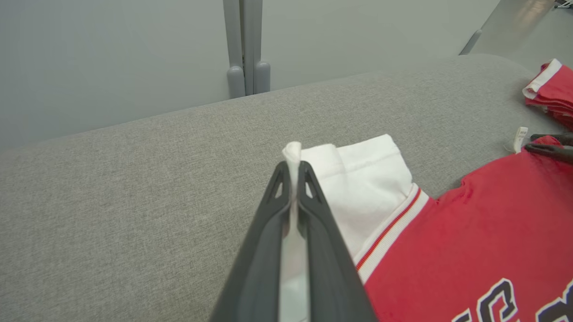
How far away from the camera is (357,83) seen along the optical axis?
34.8 cm

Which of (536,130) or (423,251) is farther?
(536,130)

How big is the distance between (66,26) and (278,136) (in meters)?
0.40

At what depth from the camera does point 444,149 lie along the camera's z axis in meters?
0.26

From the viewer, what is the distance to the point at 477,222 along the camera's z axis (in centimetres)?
20.4

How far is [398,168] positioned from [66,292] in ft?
0.80

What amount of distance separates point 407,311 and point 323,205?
139mm

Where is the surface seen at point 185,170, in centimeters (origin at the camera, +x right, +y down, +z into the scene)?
(-9.3, 0.9, 21.2)

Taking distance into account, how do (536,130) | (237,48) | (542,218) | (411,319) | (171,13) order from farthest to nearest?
(237,48)
(171,13)
(536,130)
(542,218)
(411,319)

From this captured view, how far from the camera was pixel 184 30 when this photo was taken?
16.76 inches

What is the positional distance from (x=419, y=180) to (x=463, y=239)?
61mm

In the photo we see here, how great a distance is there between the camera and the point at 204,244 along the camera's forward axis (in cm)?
17.3

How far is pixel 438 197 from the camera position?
217mm

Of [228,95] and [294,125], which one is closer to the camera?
[294,125]

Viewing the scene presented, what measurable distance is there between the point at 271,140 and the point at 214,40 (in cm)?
34.3

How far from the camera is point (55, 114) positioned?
1.396 ft

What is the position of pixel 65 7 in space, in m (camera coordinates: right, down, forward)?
(-0.333, -0.232, 0.321)

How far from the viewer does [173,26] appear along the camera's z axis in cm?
41.1

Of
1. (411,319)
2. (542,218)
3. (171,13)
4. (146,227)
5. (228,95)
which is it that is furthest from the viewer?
(228,95)

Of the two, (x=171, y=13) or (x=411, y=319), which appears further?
(x=171, y=13)

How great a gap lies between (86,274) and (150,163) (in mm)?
98

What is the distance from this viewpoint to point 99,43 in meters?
0.38

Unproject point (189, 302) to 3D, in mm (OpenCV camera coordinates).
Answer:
(-64, 94, 152)
